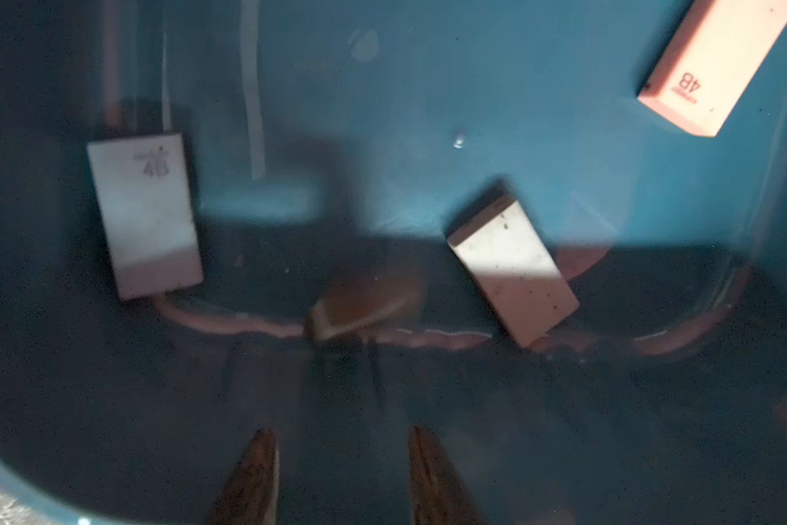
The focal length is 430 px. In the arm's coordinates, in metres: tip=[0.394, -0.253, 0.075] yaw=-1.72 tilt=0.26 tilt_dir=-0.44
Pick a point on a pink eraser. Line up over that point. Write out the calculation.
Pink eraser: pixel (745, 6)
Where the gripper would land: (331, 326)
Error right in the picture ≈ 0.122 m
Error up in the picture ≈ 0.095 m
Picture right, in the arm's axes = (cos(yaw), sin(yaw)) = (cos(-1.72), sin(-1.72)) = (-0.149, -0.989)
Picture up, in the arm's axes = (-sin(yaw), cos(yaw)) = (0.989, -0.149)
Move = error right × picture right + error up × picture up = 0.122 × (-0.149, -0.989) + 0.095 × (0.989, -0.149) = (0.076, -0.135) m
Goal = tip + move = (0.394, -0.253) + (0.076, -0.135) = (0.470, -0.388) m
Distance to move = √(0.076² + (-0.135)²) = 0.155 m
Lined up to begin with (within 0.02 m)? 0.155 ≥ 0.02, so no
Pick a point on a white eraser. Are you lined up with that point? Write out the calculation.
White eraser: pixel (139, 167)
Where the gripper would land: (331, 326)
Error right in the picture ≈ -0.055 m
Error up in the picture ≈ 0.054 m
Picture right, in the arm's axes = (cos(yaw), sin(yaw)) = (cos(-1.72), sin(-1.72)) = (-0.149, -0.989)
Picture up, in the arm's axes = (-sin(yaw), cos(yaw)) = (0.989, -0.149)
Move = error right × picture right + error up × picture up = -0.055 × (-0.149, -0.989) + 0.054 × (0.989, -0.149) = (0.062, 0.046) m
Goal = tip + move = (0.394, -0.253) + (0.062, 0.046) = (0.456, -0.207) m
Distance to move = √(0.062² + 0.046²) = 0.077 m
Lined up (within 0.02 m)? 0.077 ≥ 0.02, so no
